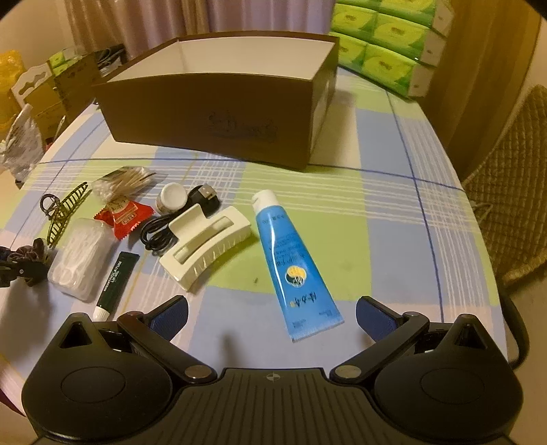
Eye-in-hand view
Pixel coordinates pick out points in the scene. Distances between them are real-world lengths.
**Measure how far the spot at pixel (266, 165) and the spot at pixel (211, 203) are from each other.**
~3.6 in

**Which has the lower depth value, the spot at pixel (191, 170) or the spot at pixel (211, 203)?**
The spot at pixel (211, 203)

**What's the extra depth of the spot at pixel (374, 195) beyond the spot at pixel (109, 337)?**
~8.1 in

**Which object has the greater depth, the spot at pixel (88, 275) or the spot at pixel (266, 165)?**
The spot at pixel (266, 165)

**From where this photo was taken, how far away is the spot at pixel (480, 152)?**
~26.1 in

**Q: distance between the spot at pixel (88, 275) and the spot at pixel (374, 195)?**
~12.8 in

